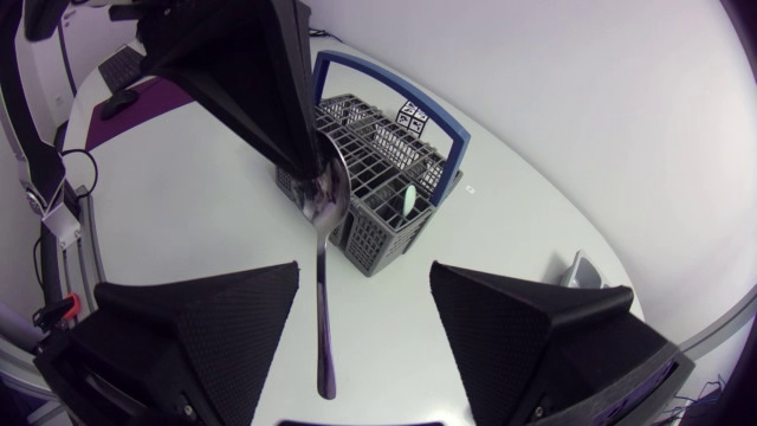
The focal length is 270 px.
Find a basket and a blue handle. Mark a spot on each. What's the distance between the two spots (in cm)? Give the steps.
Basket: at (393, 161), depth: about 31.8 cm
Blue handle: at (329, 57), depth: about 28.4 cm
Difference across the image: about 14.4 cm
Depth difference = 31.8 - 28.4 = 3.4 cm
Distance = sqrt(difference across the image^2 + depth difference^2) = sqrt(14.4^2 + 3.4^2) = 14.8 cm
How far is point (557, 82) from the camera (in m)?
0.481
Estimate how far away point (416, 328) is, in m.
0.314
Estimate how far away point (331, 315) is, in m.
0.306
